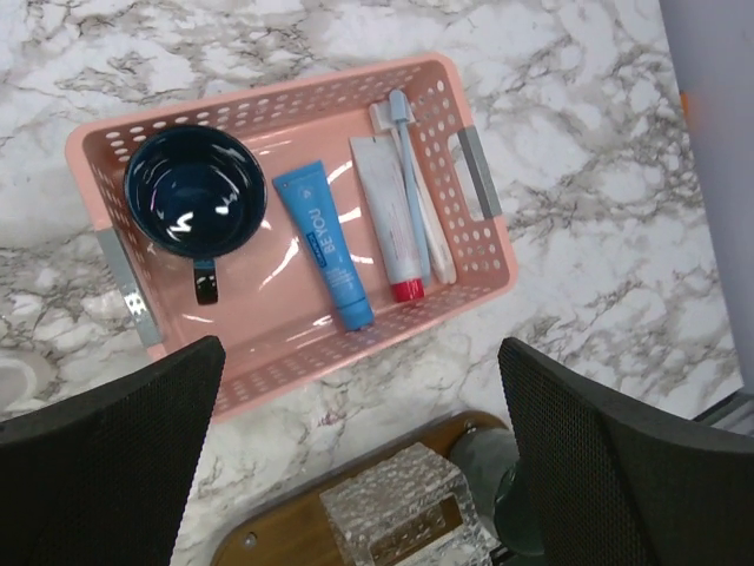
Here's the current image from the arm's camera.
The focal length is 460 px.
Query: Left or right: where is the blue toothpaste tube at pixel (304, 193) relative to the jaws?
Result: left
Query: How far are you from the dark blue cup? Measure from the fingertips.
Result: 28.7 cm
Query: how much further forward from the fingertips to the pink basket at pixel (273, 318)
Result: 16.0 cm
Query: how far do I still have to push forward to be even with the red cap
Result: 19.1 cm
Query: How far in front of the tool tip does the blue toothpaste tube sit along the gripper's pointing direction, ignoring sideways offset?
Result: 24.1 cm
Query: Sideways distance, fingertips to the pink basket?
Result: left 8.7 cm
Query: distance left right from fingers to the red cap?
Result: right 3.3 cm
